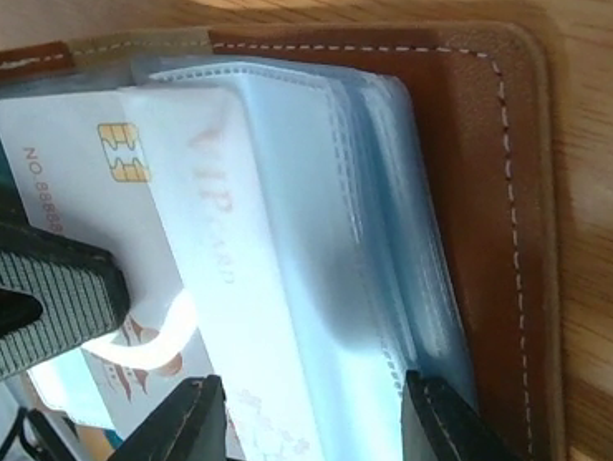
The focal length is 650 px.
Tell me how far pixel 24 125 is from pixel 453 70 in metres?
0.085

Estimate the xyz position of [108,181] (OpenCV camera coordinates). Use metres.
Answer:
(-0.036, -0.009, 0.119)

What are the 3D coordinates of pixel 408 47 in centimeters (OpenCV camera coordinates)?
(1.2, -2.2, 7.7)

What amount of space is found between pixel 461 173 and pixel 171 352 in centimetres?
8.0

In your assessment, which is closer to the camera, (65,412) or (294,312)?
(294,312)

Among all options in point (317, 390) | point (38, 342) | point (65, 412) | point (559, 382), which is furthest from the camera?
point (65, 412)

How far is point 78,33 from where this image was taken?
15.1 centimetres

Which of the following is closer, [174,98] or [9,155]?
[174,98]

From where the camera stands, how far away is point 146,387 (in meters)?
0.149

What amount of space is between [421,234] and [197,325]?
59 millimetres

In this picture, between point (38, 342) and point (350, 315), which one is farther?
point (38, 342)

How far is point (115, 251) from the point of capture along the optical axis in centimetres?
13.0

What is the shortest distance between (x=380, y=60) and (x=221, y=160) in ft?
0.097

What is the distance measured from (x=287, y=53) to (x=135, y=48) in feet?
0.135

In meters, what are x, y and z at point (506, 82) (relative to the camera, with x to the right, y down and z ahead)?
(0.022, -0.016, 0.069)

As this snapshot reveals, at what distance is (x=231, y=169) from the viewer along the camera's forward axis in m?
0.097

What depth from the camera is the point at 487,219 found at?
8.0cm

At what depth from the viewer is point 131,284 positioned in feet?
0.436

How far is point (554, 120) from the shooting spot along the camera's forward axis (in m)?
0.067

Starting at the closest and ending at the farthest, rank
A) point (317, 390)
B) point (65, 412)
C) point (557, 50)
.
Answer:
1. point (557, 50)
2. point (317, 390)
3. point (65, 412)

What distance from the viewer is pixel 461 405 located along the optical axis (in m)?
0.083

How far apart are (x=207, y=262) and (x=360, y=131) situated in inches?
1.79

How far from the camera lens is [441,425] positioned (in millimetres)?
78
